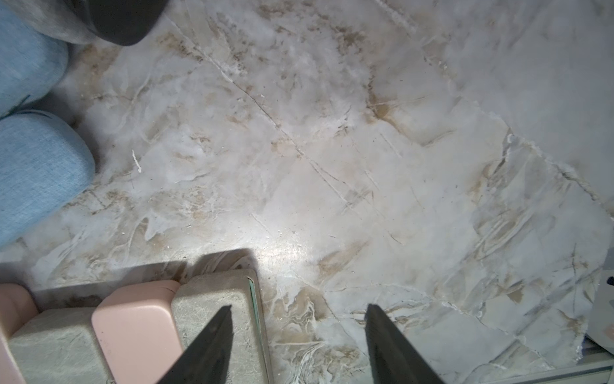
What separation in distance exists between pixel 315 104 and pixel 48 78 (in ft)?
0.635

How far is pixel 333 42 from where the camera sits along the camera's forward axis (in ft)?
0.595

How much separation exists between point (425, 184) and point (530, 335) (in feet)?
0.814

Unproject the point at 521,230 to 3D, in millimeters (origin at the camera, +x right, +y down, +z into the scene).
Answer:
(232, 38, 247)

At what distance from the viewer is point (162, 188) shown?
0.193 m

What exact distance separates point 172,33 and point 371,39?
157 mm

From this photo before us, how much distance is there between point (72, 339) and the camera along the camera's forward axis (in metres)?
0.182

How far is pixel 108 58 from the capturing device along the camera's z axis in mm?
166

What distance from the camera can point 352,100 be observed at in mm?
194

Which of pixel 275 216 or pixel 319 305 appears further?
pixel 319 305

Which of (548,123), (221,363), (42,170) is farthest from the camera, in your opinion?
(548,123)

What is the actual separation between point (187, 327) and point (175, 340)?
0.064ft

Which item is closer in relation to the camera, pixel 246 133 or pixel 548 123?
pixel 246 133

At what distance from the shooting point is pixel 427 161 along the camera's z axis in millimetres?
215

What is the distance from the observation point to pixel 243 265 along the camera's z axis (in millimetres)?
220

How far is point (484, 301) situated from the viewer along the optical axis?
0.265 metres

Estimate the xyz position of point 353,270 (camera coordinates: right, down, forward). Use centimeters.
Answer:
(4.8, 7.6, 23.5)

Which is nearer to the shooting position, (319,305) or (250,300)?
(250,300)

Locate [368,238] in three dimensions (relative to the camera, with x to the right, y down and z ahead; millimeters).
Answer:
(62, 44, 228)

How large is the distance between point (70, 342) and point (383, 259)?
0.954 feet

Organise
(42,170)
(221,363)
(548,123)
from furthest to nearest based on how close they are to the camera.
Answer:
(548,123) > (42,170) > (221,363)

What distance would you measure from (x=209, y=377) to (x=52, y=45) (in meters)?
0.216

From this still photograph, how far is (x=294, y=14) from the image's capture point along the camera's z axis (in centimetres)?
17.4
